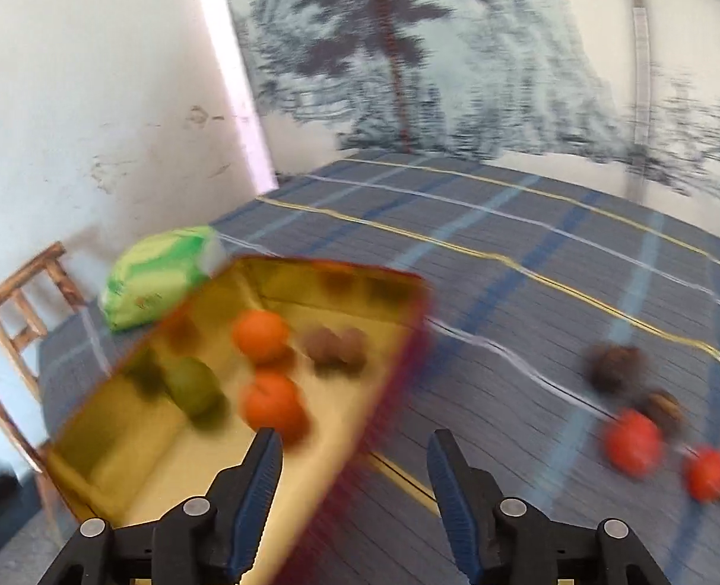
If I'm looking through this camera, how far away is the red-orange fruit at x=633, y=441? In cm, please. Roughly 14.0cm.
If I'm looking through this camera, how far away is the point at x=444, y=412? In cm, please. Looks like 20.6cm.
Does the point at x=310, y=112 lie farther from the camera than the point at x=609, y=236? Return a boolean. True
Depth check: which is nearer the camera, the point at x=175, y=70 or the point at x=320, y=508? The point at x=320, y=508 is the nearer one.
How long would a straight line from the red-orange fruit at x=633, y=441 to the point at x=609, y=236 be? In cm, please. Approximately 30.0cm.
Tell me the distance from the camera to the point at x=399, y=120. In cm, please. About 75.4cm from the camera.
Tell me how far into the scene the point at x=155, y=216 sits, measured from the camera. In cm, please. 92.7cm, roughly.
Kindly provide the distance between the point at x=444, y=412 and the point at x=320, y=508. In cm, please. Roughly 10.2cm.
